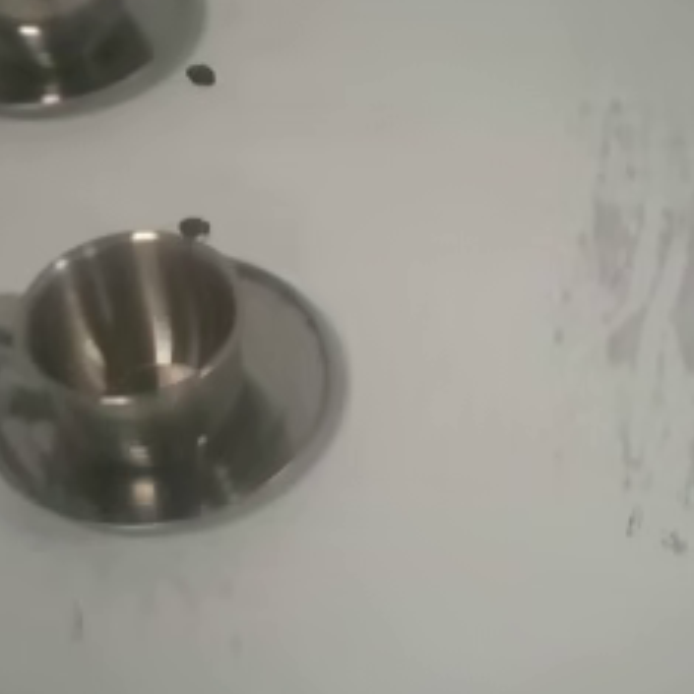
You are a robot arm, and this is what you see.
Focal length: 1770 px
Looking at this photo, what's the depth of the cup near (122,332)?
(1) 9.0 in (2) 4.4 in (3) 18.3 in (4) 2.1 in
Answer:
(3) 18.3 in
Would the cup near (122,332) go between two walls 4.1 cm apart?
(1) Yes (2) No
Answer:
(2) No
